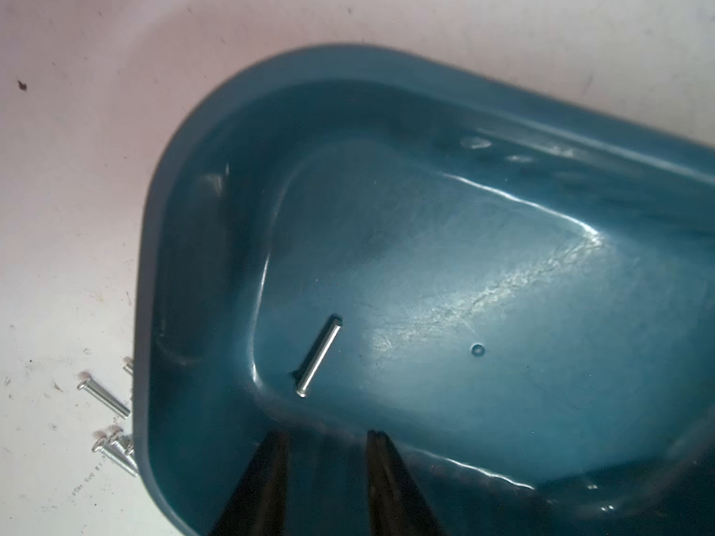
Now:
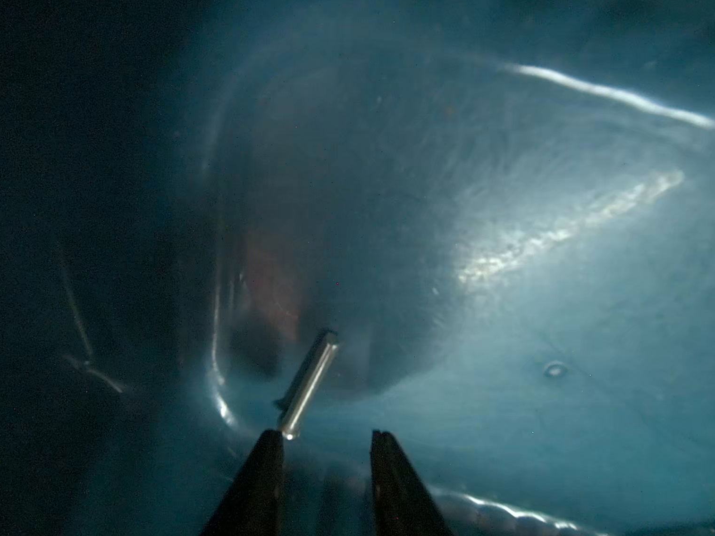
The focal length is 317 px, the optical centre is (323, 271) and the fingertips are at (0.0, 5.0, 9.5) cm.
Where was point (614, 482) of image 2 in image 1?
[523, 439]
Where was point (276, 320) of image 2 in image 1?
[299, 307]
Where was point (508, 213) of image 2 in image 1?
[444, 248]
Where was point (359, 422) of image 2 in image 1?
[351, 389]
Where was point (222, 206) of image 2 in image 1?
[277, 235]
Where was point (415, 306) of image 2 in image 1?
[389, 303]
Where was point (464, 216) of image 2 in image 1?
[420, 248]
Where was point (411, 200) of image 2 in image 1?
[390, 237]
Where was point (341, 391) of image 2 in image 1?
[339, 364]
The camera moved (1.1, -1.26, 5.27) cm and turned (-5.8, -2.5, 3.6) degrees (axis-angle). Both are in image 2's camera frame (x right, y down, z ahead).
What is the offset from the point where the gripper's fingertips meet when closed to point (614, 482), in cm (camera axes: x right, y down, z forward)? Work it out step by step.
Same point in image 1: (523, 439)
Lens distortion: small
Corrected for the turn = (523, 439) rotated by (5.8, 2.5, -3.6) degrees = (542, 391)
Disparity in y = 391 - 482 = -91 px
Pixels from centre = 391 - 271 = 120 px
Depth = (focal length × move down - pixels from centre × move ahead) / disparity = (317 × (-1.26) - 120 × 5.27) / (-91) = (-399.42 - 632.4) / (-91) = -1031.82 / (-91) = 11.3 cm
Right of the camera ≈ 10.4 cm
Down from the camera ≈ 7.1 cm
From the fingertips = (right, down, depth) - fingertips = (10.4, 7.1, 11.3) - (0.0, 5.0, 9.5) = (10.4, 2.1, 1.8) cm
Between the fingers? no
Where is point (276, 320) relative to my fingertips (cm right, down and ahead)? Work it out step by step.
Same point in image 1: (299, 307)
Lens distortion: small
Corrected for the turn = (299, 307) rotated by (5.8, 2.5, -3.6) degrees = (314, 276)
Disparity in y = 276 - 320 = -44 px
Pixels from centre = 276 - 271 = 5 px
Depth = (focal length × move down - pixels from centre × move ahead) / disparity = (317 × (-1.26) - 5 × 5.27) / (-44) = (-399.42 - 26.35) / (-44) = -425.77 / (-44) = 9.7 cm
Right of the camera = (x - centre x) × depth / focal length = (276 - 323) × 9.7 / 317 = -1.4 cm
Down from the camera = (y - centre y) × depth / focal length = (320 - 271) × 9.7 / 317 = 1.5 cm
From the fingertips = (right, down, depth) - fingertips = (-1.4, 1.5, 9.7) - (0.0, 5.0, 9.5) = (-1.4, -3.5, 0.2) cm
Between the fingers? no
